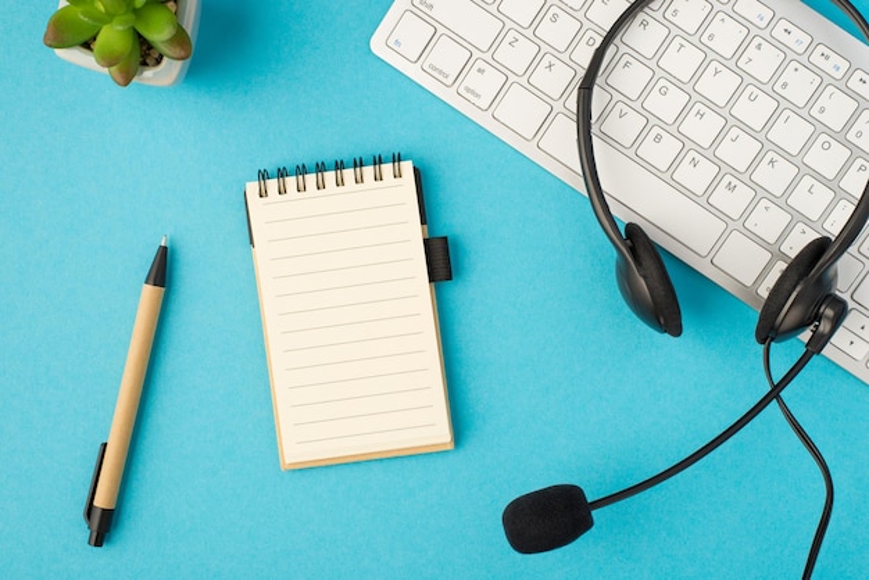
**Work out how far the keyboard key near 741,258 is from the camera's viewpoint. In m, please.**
0.533 metres

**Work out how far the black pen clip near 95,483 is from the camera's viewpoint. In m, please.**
0.558 metres

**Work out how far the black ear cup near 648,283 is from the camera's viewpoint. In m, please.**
0.501 metres

